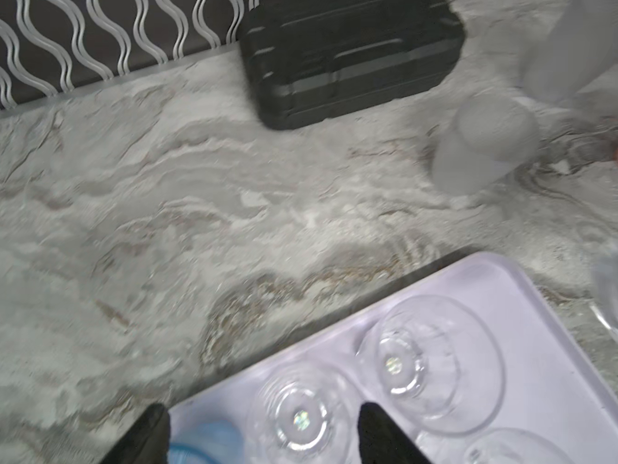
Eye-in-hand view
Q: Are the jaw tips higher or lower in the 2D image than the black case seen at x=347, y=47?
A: The jaw tips are lower in the 2D image.
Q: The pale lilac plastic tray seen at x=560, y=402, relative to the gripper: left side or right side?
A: My answer: right.
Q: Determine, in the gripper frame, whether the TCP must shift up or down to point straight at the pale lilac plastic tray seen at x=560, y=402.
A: You'd move down.
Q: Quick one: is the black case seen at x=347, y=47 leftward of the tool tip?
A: no
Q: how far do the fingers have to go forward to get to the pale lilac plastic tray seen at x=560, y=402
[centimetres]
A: 12.2 centimetres ahead.
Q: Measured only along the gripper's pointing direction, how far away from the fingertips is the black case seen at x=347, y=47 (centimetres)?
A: I'd say 33.2 centimetres.
